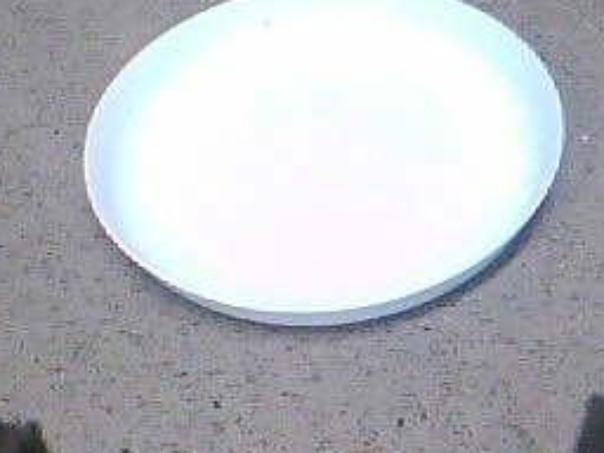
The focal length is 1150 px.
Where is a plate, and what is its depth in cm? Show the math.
Location: (319, 154)
Endpoints: (86, 153), (560, 153)
Size in pixels = 560 - 86 = 474 px
Real size ≈ 18.1 cm
Distance = focal length * real size / size in pixels = 1150 * 18.1 / 474 = 43.9 cm
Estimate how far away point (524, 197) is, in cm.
42.0
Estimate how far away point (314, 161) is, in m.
0.46
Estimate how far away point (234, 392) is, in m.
0.39
